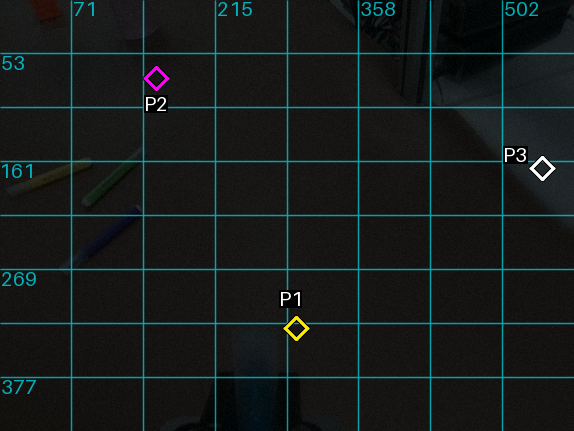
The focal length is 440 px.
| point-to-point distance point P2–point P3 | 0.699 m |
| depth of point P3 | 0.587 m |
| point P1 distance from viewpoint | 0.471 m |
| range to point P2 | 0.884 m |
